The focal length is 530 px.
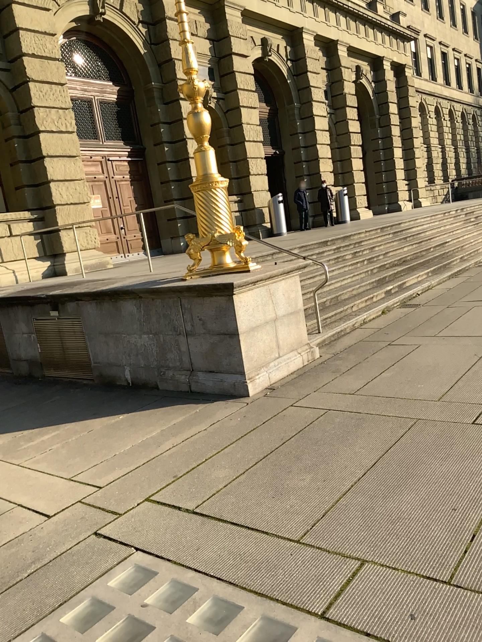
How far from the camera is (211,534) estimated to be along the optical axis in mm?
2832

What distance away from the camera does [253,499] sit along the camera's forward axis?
10.3 feet

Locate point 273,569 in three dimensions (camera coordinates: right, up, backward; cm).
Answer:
(16, -118, -246)

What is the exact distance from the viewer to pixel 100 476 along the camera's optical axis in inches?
148

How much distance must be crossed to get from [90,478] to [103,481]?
124 millimetres

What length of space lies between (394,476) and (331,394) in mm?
1639

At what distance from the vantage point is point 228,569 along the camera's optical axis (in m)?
2.53

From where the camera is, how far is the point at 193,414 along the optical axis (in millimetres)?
4785

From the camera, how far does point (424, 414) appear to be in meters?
3.99

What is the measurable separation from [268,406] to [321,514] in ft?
6.04

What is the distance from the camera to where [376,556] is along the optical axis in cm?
241

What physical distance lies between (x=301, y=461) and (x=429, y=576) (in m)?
1.36

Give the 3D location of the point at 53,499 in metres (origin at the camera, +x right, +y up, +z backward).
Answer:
(-1.23, -1.22, -3.51)

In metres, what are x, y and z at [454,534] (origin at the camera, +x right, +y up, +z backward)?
(0.99, -1.02, -2.47)

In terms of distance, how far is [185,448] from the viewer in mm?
4047

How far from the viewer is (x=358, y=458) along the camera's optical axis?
11.2ft
